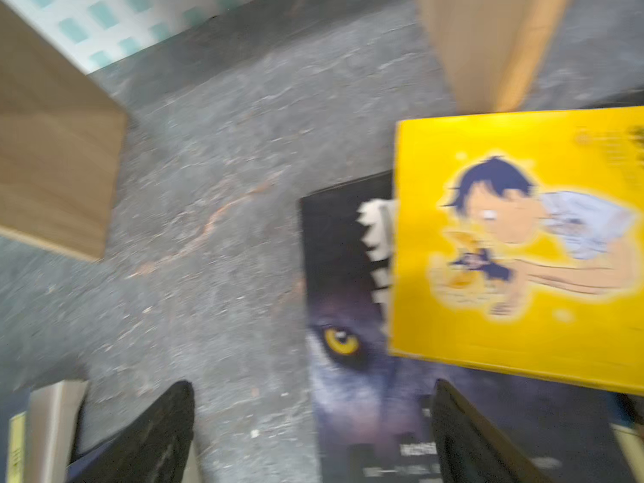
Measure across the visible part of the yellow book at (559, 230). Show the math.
Actual span: about 14.5 cm
Endpoints: (559, 111), (559, 380)
Span in pixels = 380 - 111 = 269 px
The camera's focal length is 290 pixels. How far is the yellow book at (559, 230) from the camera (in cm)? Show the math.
Distance from the camera = focal length * actual span / span in pixels = 290 * 14.5 / 269 = 15.6 cm
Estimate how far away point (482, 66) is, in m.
0.189
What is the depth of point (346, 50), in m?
0.302
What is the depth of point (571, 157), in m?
0.169
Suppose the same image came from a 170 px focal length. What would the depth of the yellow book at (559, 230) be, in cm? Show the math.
Distance from the camera = focal length * actual span / span in pixels = 170 * 14.5 / 269 = 9.2 cm
